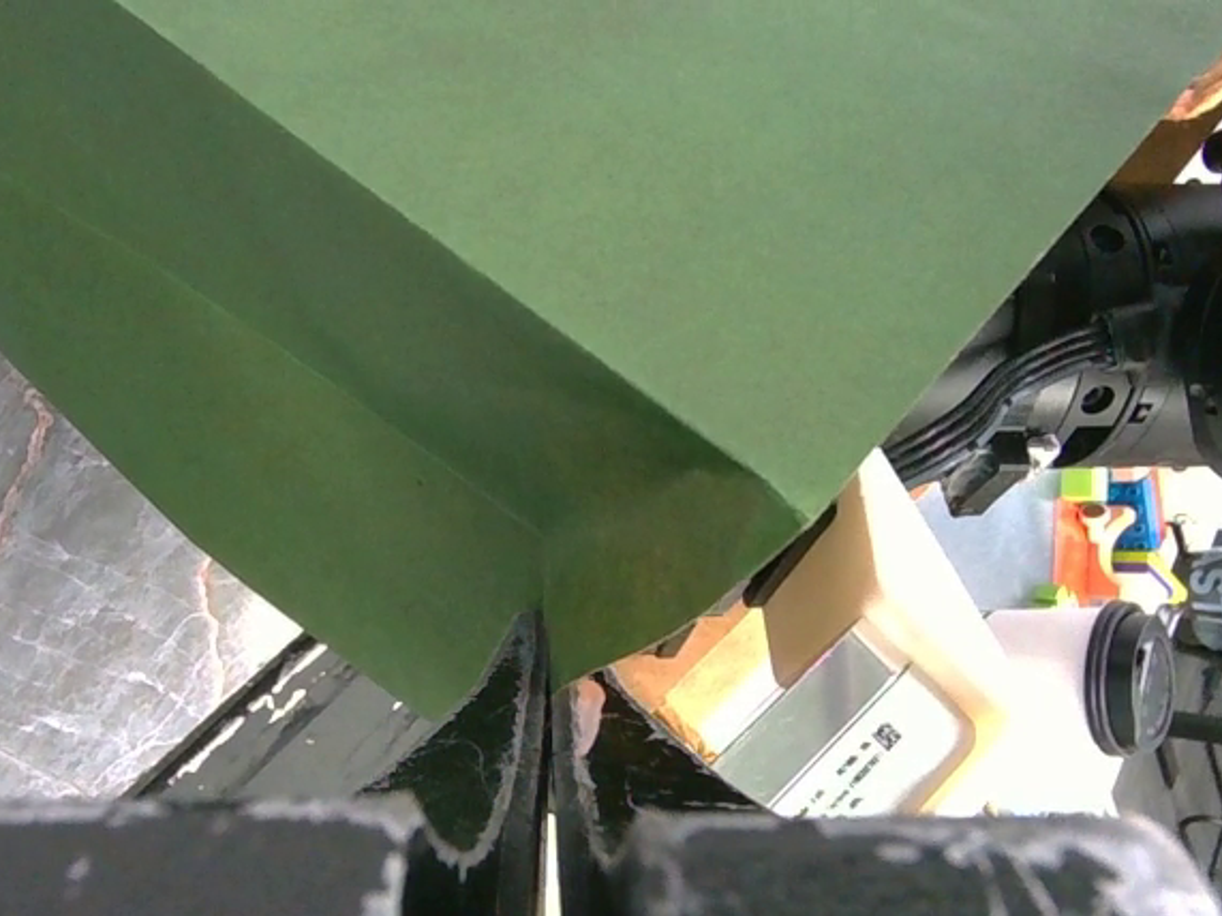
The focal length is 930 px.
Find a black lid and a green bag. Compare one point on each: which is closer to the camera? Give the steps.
Black lid: pixel (1131, 679), depth: about 49.9 cm
Green bag: pixel (709, 266), depth: about 9.7 cm
Depths: 9.7 < 49.9
Answer: green bag
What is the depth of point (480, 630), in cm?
15.1
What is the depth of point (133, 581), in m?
0.290
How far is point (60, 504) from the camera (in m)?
0.277
